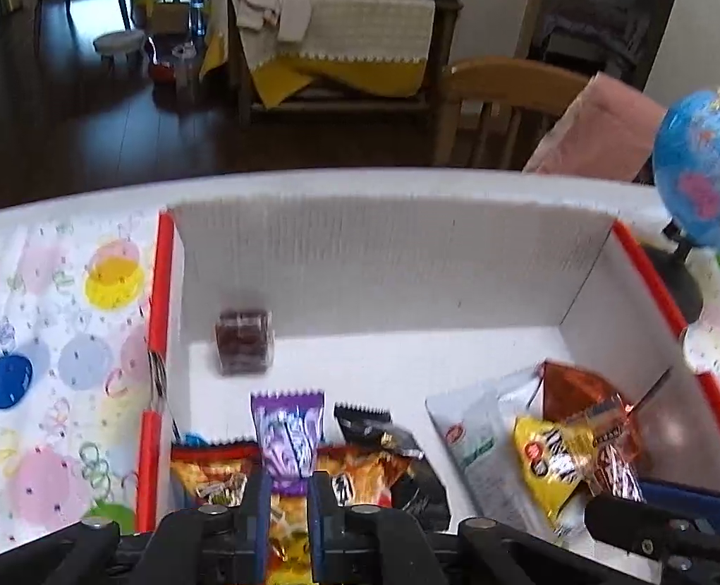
> How much extra distance from the camera does the point at x=112, y=73 have compared with the point at x=467, y=201?
2.029 m
> If you measured from the camera, how much farther would the point at x=260, y=121 be than the point at x=523, y=101?
1.223 m
> What's the z-distance of the point at x=176, y=13 from the camera?
2.473 m
> distance camera the point at x=159, y=388
0.189 m
> What's the distance to the point at x=301, y=429 from the camera position?
0.195 m
